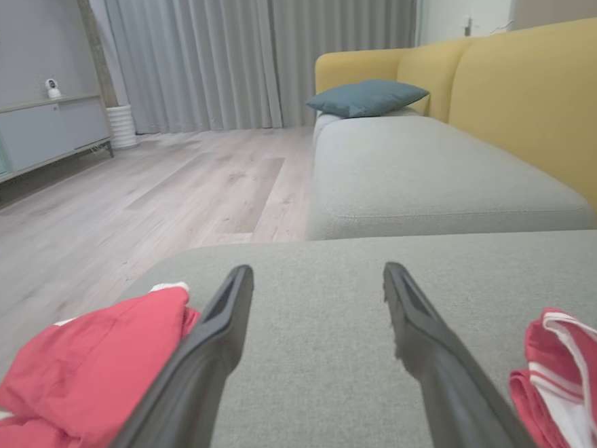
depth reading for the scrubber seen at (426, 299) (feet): Scrubber not found
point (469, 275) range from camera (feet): 1.1
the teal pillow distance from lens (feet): 5.4
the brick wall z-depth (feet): No brick wall in view
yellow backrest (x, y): (595, 108)
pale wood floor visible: True
